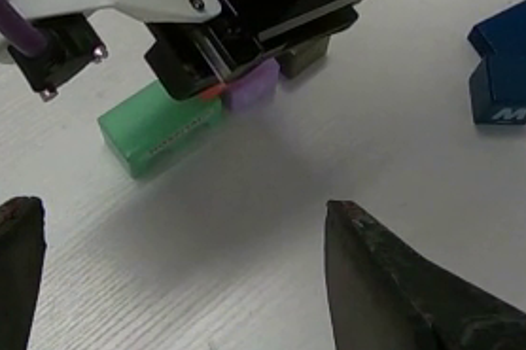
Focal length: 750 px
- From the viewpoint of someone looking back toward the camera, is the green bar on their right or left? Return JSON.
- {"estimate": "right"}
- Asked to hand over the left-hand one of the two as seen in the picture, which would you give, the blue cube located at (509, 82) or the green bar? Return JSON.
- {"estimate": "the green bar"}
